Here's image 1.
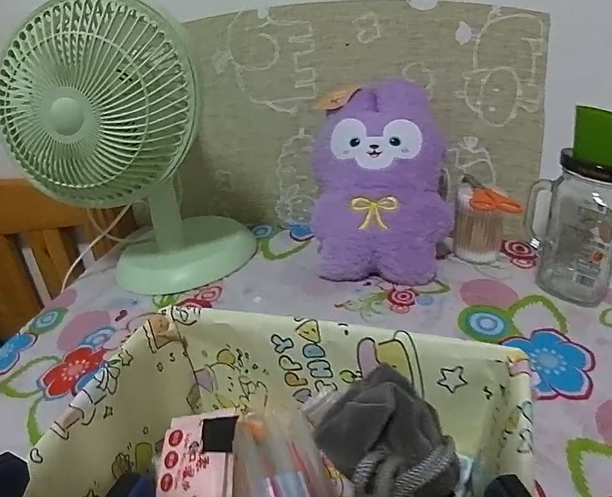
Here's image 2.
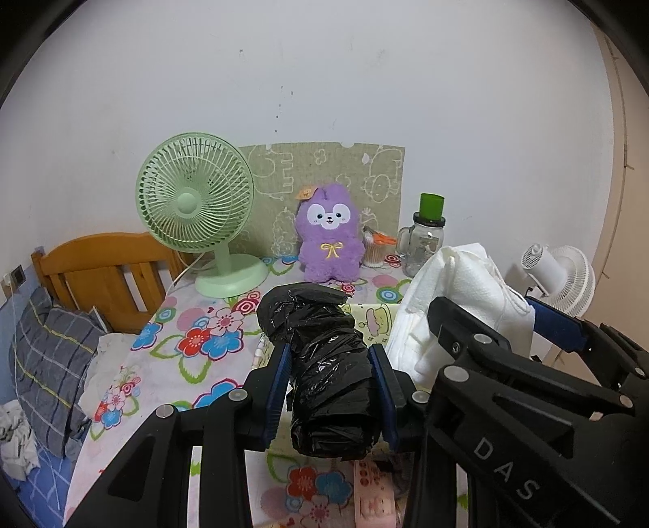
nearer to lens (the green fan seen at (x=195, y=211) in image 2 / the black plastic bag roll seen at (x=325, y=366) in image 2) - the black plastic bag roll
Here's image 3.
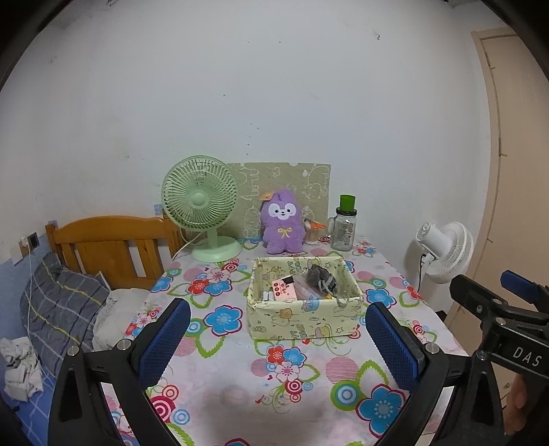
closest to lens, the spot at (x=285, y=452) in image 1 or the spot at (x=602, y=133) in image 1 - the spot at (x=285, y=452) in image 1
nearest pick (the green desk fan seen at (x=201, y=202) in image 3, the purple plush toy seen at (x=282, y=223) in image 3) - the green desk fan
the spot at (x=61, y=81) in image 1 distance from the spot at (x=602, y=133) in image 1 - 45 centimeters
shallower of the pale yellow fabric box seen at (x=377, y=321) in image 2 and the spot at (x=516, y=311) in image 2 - the spot at (x=516, y=311) in image 2
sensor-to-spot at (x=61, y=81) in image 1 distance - 33 centimeters
